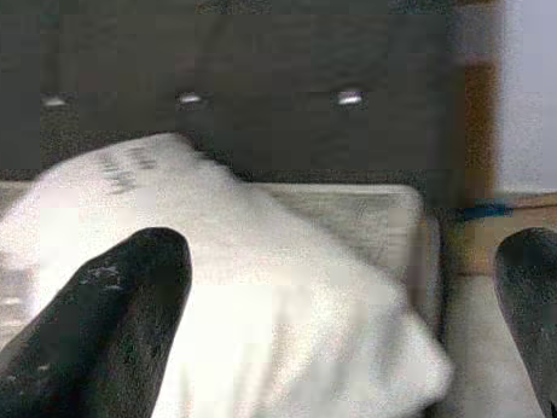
measured depth of point x=284, y=178: 87 centimetres
line length point x=241, y=120 to point x=13, y=73: 43 centimetres
which farther point x=241, y=120 vs point x=399, y=399: Point x=241, y=120
point x=13, y=73 distance to camera: 93 centimetres
est. distance point x=190, y=81 to point x=418, y=343: 56 centimetres
